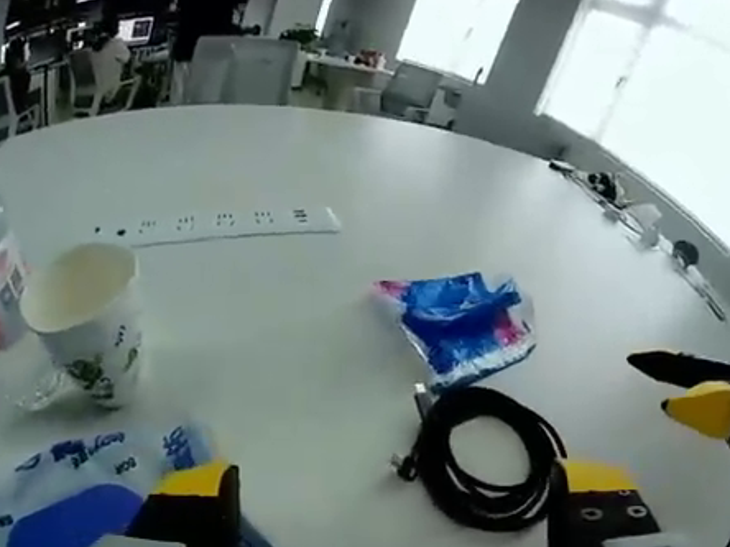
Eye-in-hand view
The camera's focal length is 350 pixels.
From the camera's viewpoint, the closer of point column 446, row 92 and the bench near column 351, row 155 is the bench near column 351, row 155.
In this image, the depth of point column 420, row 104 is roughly 8.7 feet.
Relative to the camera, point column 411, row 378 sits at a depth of 0.8 feet.
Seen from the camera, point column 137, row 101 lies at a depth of 6.5 feet.
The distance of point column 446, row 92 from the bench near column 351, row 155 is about 8.4 feet.
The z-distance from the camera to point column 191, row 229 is 1.0 feet.
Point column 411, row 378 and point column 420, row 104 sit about 9.5 feet from each other.
